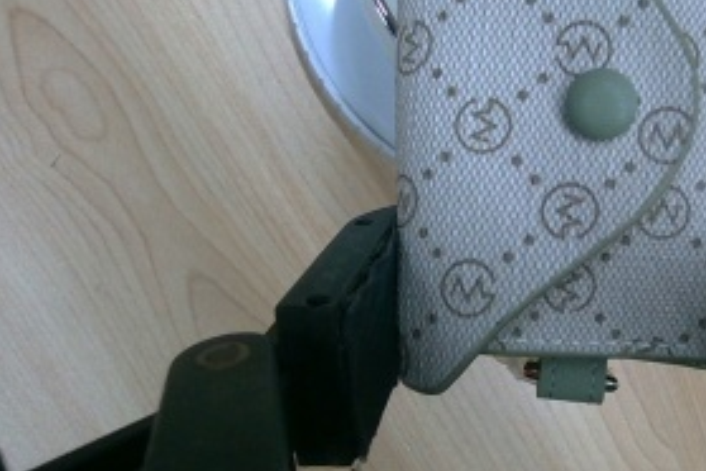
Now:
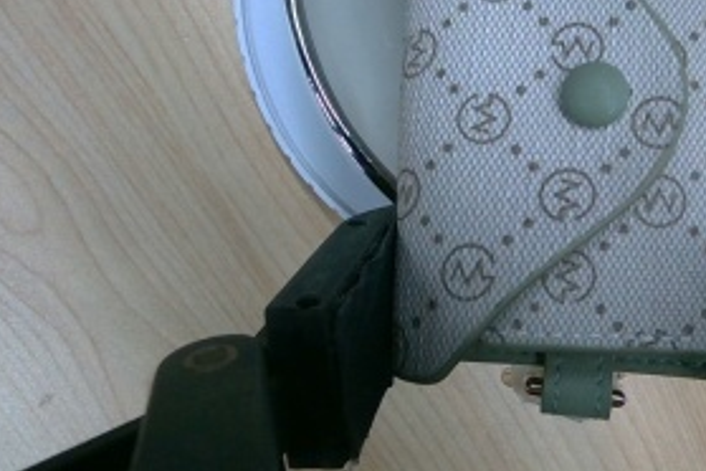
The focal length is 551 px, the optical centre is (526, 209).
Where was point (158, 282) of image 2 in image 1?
[199, 189]
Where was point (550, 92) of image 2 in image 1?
moved
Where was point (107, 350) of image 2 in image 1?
[152, 247]
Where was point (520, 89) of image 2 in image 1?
moved
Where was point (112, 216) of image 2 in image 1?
[163, 129]
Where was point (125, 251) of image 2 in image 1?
[172, 161]
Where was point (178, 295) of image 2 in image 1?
[216, 201]
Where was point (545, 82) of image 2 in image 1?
moved
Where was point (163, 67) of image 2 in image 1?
[212, 5]
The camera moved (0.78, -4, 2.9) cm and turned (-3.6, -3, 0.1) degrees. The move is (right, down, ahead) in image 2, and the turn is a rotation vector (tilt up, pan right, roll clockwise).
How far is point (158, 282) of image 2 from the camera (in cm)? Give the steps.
Match in image 1: (199, 189)
Lens distortion: small
Without the rotation = (199, 189) rotated by (3.6, 3, -0.1) degrees = (236, 156)
Shift in y = 156 - 282 = -126 px
Pixels from centre = 156 - 209 = -53 px
Depth = (focal length * move down - pixels from centre * move ahead) / shift = (551 * (-4) - (-53) * 2.9) / (-126) = (-2204 - (-153.7)) / (-126) = -2050.3 / (-126) = 16.3 cm
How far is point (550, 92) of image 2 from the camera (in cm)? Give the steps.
Match in image 1: it moved, so can't triangulate
Estimated depth ~ 8.3 cm
